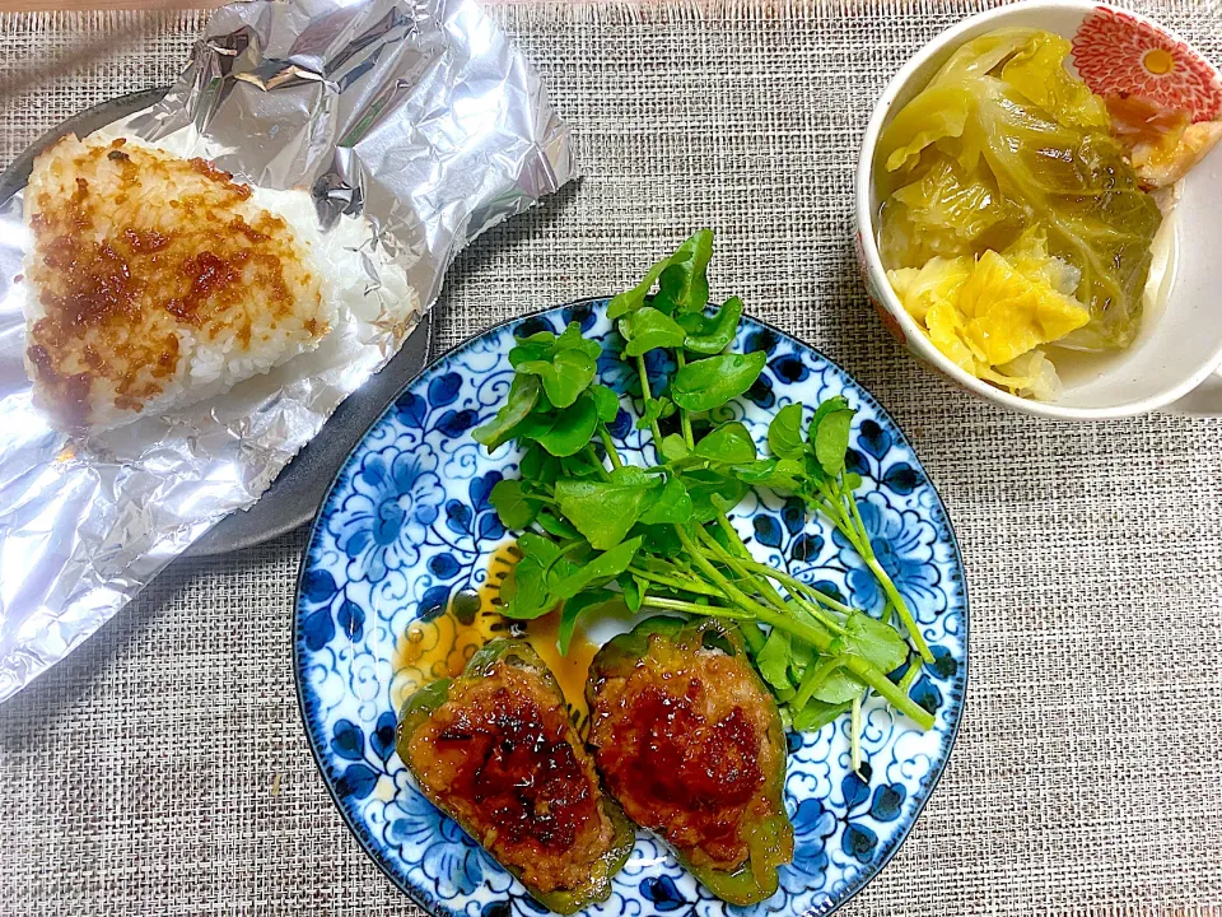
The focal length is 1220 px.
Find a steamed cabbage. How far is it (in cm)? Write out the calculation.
Location: (1020, 181)
Edge pixels: (931, 82), (1139, 321)
Apparent size = sqrt((1139 - 931)**2 + (321 - 82)**2) = 317 px
Actual size ~ 7.3 cm
Depth = focal length * actual size / apparent size = 1220 * 7.3 / 317 = 28.1 cm
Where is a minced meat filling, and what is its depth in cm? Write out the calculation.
Location: (516, 777)
Edge pixels: (452, 690), (587, 879)
Apparent size = sqrt((587 - 452)**2 + (879 - 690)**2) = 232 px
Actual size ~ 5.8 cm
Depth = focal length * actual size / apparent size = 1220 * 5.8 / 232 = 30.5 cm
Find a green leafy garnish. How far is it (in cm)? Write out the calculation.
Location: (689, 498)
Edge pixels: (536, 334), (926, 727)
Apparent size = sqrt((926 - 536)**2 + (727 - 334)**2) = 554 px
Actual size ~ 14.1 cm
Depth = focal length * actual size / apparent size = 1220 * 14.1 / 554 = 31.1 cm
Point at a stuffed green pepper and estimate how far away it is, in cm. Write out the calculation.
Location: (695, 750)
Edge pixels: (637, 625), (761, 898)
Apparent size = sqrt((761 - 637)**2 + (898 - 625)**2) = 300 px
Actual size ~ 7.5 cm
Depth = focal length * actual size / apparent size = 1220 * 7.5 / 300 = 30.5 cm
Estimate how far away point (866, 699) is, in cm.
32.0
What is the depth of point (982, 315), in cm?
28.5
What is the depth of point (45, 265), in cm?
30.1
